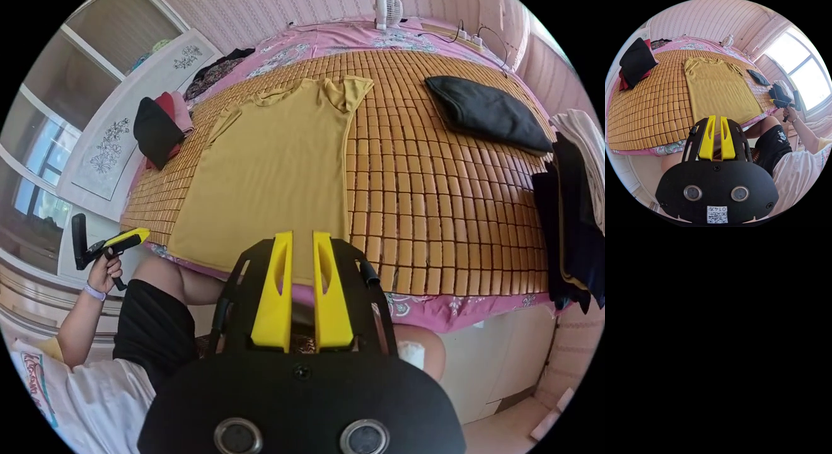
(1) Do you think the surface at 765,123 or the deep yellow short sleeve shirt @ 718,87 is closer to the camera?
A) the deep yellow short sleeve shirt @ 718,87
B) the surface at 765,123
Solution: A
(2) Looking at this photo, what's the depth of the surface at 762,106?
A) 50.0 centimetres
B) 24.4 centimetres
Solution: A
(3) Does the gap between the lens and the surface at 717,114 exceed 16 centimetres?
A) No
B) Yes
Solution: B
